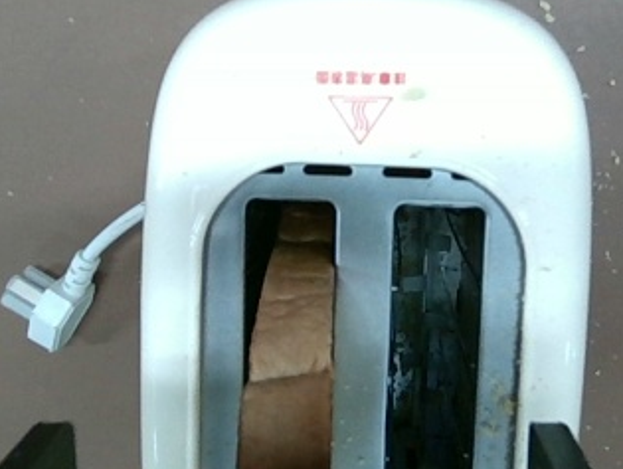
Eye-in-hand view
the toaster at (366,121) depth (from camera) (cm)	20.4
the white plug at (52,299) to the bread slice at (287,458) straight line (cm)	23.4
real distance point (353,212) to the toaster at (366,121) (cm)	2.7
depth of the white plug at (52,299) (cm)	36.5
